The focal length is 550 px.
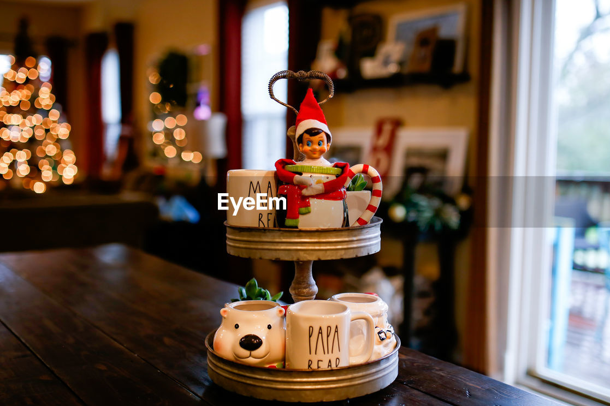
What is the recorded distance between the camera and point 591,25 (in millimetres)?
2562

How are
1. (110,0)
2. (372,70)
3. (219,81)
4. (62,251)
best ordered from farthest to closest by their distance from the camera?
(110,0), (219,81), (372,70), (62,251)

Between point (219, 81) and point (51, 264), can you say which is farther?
point (219, 81)

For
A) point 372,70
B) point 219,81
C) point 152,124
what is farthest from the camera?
point 152,124

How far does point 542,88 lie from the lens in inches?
105

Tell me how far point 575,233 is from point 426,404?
91.9 inches

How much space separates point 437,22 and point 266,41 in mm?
1963

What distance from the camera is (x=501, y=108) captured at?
8.63ft

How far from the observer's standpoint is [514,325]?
8.93 ft

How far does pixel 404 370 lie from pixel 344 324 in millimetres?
218

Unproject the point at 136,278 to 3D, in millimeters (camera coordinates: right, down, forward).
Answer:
(-507, 227, 1661)

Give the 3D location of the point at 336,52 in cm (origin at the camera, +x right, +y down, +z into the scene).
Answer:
(20, -95, 347)

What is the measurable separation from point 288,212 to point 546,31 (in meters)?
2.27

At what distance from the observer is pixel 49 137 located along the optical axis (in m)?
7.47

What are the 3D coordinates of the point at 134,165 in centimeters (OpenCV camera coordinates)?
(-206, -46, 665)

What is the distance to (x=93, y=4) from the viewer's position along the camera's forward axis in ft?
26.5

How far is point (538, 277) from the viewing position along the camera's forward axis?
275 centimetres

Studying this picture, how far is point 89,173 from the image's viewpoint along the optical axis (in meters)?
7.67

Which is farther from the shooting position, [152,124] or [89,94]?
[89,94]

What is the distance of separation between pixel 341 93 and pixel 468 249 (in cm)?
134

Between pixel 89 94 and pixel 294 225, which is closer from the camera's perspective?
pixel 294 225

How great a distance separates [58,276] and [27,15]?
7997 mm

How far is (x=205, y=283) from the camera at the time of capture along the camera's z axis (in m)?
1.61
